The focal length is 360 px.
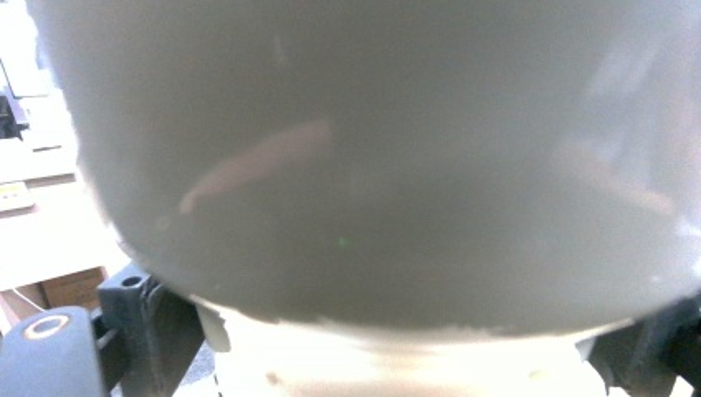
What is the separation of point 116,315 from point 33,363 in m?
0.016

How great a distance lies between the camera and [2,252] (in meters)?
1.088

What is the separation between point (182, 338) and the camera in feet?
0.294

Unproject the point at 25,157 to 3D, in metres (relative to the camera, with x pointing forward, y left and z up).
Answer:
(1.063, 0.970, 0.122)

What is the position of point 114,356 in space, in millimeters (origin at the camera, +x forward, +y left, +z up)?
(77, 51, -34)

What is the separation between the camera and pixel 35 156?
1073 mm

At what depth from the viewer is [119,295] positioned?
0.077 meters

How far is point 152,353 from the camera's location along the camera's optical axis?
0.080 metres

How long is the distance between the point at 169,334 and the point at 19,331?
0.027m

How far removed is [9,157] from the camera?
105.1 cm

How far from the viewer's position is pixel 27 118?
1.229 meters

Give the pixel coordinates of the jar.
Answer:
[372,166]

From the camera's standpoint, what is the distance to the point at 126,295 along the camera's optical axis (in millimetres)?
77
